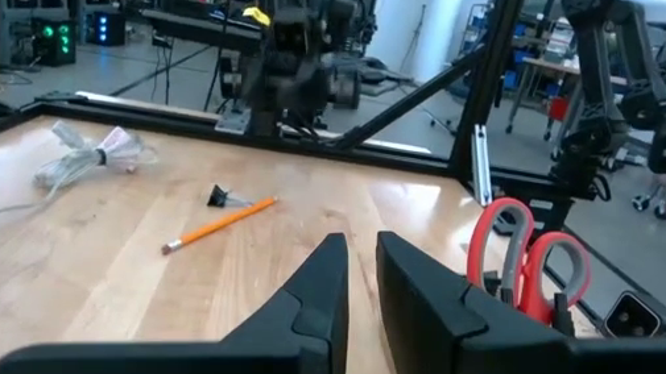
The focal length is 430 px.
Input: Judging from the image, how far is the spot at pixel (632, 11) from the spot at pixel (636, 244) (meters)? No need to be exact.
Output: The distance is about 2.87 m.
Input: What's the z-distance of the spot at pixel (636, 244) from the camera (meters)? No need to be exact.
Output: It's roughly 3.00 m from the lens.
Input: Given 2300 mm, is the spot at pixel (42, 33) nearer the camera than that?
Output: No
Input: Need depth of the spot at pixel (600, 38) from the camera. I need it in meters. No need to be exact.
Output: 0.74 m, roughly.
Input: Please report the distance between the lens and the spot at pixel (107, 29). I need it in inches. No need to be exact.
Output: Depth: 204 in.
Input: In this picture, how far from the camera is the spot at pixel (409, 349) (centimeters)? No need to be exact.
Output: 8 cm or so.
